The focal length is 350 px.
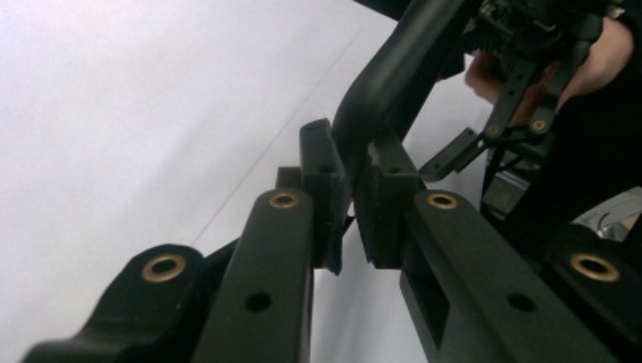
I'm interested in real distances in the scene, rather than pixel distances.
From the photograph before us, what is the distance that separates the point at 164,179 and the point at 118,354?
240 mm

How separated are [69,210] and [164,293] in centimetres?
22.4

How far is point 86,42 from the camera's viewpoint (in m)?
0.324

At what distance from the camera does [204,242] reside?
243 mm

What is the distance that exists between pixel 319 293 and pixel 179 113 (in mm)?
195

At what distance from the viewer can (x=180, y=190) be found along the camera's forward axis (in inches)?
10.28

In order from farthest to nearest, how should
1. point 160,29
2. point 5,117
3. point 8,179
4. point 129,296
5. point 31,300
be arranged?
1. point 160,29
2. point 5,117
3. point 8,179
4. point 31,300
5. point 129,296

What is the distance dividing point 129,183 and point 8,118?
10.6 centimetres

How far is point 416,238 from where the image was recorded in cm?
7.7

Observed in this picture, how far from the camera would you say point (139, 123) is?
0.940 ft

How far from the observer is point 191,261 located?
0.065 m

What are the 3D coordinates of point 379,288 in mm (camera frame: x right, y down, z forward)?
(44, 80, 258)

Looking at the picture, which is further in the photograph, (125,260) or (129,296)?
(125,260)

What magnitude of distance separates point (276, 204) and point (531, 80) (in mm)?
190

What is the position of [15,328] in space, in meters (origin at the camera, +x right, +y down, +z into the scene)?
(-0.166, 0.080, 0.187)

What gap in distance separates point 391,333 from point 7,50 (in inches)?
15.34

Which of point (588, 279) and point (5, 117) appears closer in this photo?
point (588, 279)

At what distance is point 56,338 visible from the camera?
0.621 feet

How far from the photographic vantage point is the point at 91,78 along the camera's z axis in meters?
0.300

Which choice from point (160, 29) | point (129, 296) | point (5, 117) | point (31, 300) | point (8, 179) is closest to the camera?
point (129, 296)

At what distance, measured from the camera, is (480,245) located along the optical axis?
0.217ft

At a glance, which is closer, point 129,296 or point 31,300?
point 129,296

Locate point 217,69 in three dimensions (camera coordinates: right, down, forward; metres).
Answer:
(-0.105, -0.114, 0.349)
